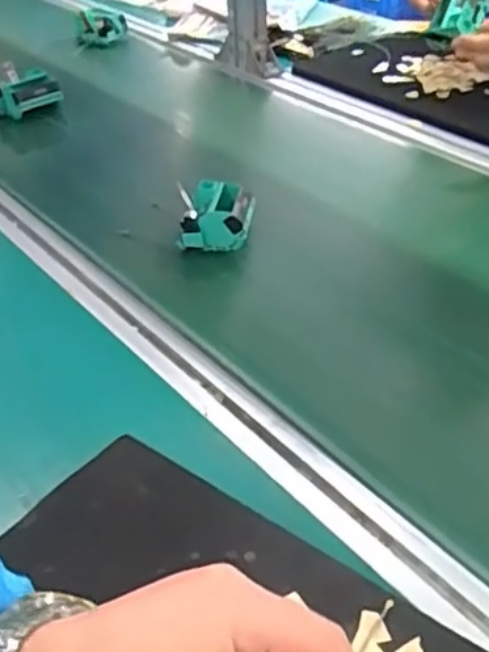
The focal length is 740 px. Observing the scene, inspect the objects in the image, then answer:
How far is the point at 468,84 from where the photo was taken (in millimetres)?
934

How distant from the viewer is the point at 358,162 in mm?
859

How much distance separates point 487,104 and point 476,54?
0.07m

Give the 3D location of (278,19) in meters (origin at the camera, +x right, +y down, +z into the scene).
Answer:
(0.053, -0.477, 1.172)

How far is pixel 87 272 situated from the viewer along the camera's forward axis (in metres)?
0.63

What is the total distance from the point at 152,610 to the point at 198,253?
0.45 meters

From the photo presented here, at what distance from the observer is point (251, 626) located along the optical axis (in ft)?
0.78

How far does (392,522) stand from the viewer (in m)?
0.43

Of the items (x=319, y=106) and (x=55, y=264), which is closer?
(x=55, y=264)

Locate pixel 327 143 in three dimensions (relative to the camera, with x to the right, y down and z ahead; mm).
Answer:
(98, -214, 883)

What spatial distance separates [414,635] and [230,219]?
1.287ft

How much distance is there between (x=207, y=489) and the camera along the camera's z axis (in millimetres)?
437

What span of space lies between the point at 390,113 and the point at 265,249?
1.027 feet

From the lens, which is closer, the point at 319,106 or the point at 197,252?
the point at 197,252

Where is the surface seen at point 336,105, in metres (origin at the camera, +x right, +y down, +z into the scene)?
(0.114, -0.274, 0.934)

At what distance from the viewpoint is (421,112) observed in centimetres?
90.7

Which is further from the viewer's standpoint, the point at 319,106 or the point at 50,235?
the point at 319,106

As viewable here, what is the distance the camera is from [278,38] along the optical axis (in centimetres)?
108.5

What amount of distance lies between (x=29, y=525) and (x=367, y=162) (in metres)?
0.59

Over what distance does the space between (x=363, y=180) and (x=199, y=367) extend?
1.324ft

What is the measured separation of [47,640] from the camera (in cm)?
24.9
